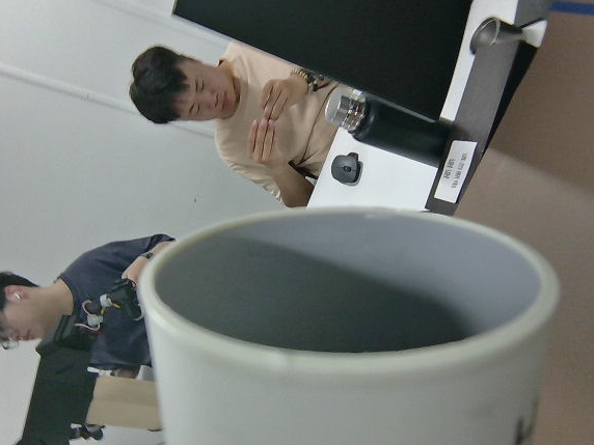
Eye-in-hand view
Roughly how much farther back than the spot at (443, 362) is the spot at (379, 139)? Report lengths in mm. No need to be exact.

570 mm

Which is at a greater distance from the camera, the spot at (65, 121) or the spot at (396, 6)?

the spot at (65, 121)

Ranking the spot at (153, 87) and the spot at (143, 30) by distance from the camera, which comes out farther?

the spot at (143, 30)

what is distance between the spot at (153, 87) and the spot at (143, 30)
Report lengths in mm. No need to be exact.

1091 mm

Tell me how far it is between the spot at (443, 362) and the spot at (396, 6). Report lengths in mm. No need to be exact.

514 mm

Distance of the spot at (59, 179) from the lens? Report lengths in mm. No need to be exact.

2233 mm

